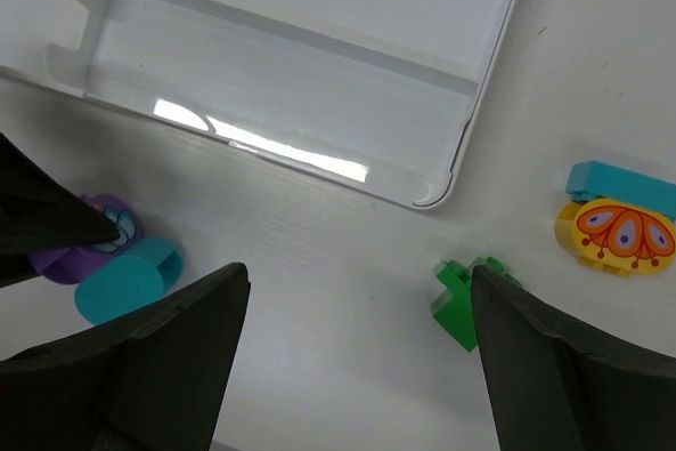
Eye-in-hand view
Prompt: If the teal lego block @ 594,179 drifted to the right in the image and the purple lego @ 66,266 didn't move, would the two get closer horizontally?
Response: no

Prompt: Suppose the purple lego @ 66,266 and the teal lego block @ 594,179 trade spots. Would the purple lego @ 66,266 then be the one farther left in the image?
Response: no

Prompt: If you cropped rows off the top of the photo one at a time, which of the teal lego block @ 594,179 or the purple lego @ 66,266 would disappear first?
Response: the teal lego block

